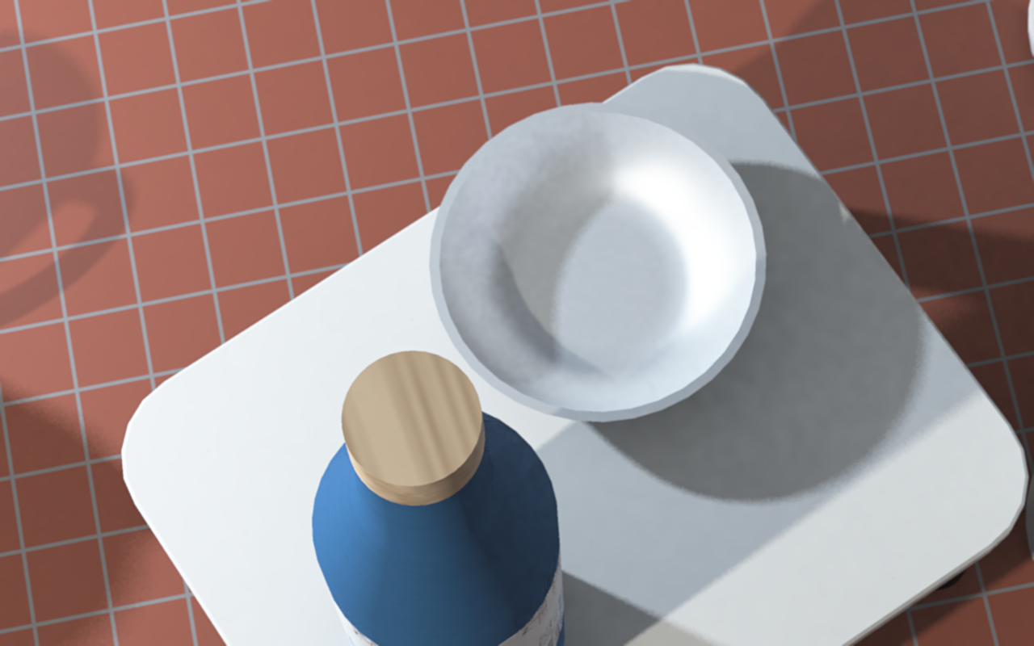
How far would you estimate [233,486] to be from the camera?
33.93 inches

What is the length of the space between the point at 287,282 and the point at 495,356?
13.7cm

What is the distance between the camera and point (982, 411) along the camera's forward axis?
86.3cm

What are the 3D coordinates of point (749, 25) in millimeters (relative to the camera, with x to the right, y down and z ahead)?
(78, -101, 995)

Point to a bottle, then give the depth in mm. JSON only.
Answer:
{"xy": [436, 516], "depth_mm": 651}

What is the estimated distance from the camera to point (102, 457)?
37.63 inches

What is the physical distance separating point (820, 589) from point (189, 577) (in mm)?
182

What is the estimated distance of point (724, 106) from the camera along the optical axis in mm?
894

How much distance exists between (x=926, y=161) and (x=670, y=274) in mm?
144

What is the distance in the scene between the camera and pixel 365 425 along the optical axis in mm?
626

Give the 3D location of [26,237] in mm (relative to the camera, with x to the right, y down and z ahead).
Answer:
(-163, -28, 979)

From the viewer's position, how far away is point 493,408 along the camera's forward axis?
0.87 metres

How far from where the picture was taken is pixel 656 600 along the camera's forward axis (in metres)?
0.85

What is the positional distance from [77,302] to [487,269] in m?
0.17

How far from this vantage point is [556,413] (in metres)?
0.84
